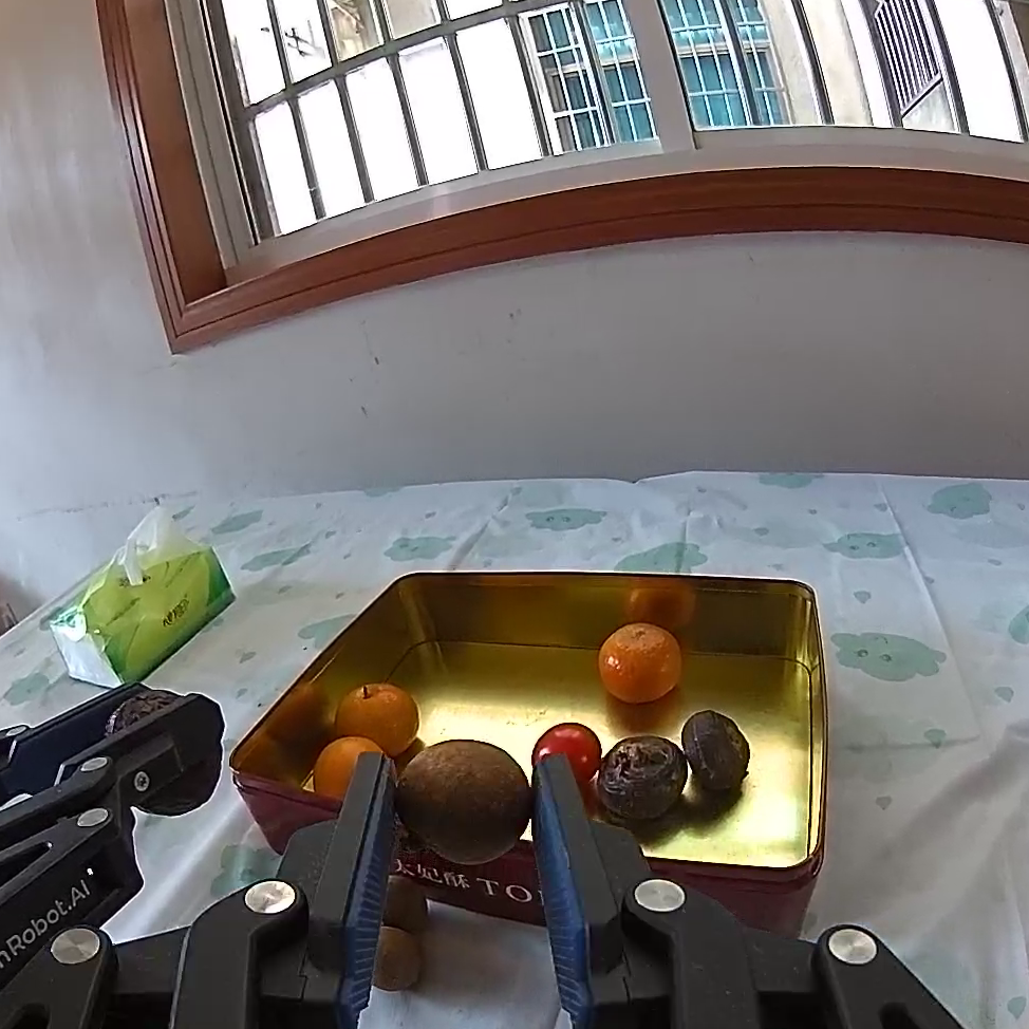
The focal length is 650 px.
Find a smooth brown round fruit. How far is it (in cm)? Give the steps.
Position in the image: (463, 797)
Edge pixels: (419, 753), (511, 845)
Size in the image = sqrt((511 - 419)^2 + (845 - 753)^2) = 130 px
True size: about 2.4 cm
Distance from the camera = focal length * true size / size in the image = 650 * 2.4 / 130 = 12.0 cm
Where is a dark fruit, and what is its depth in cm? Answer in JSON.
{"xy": [644, 773], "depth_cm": 24.6}
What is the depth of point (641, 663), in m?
0.304
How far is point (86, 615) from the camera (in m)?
0.433
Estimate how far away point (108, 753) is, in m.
0.142
